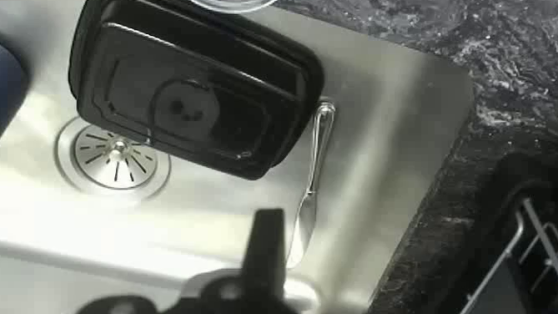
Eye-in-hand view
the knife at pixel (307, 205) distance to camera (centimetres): 68.9
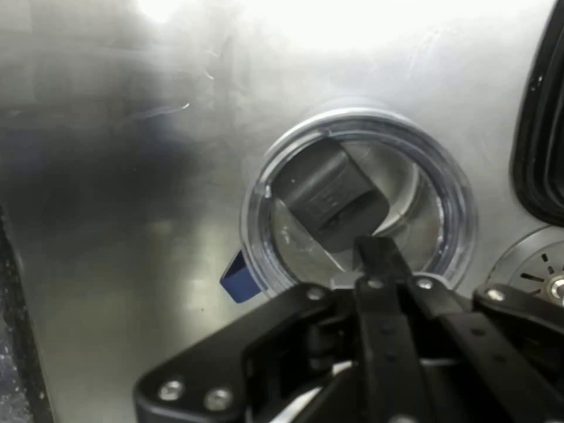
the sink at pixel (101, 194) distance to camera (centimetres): 29.5
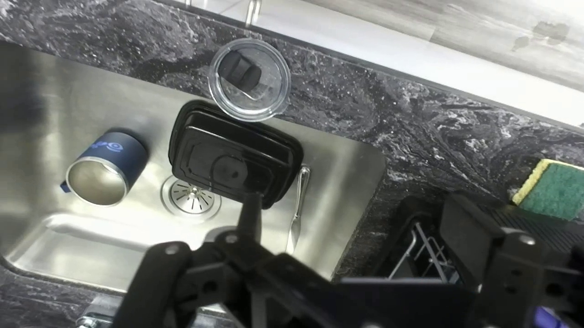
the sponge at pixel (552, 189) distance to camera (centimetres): 45.3
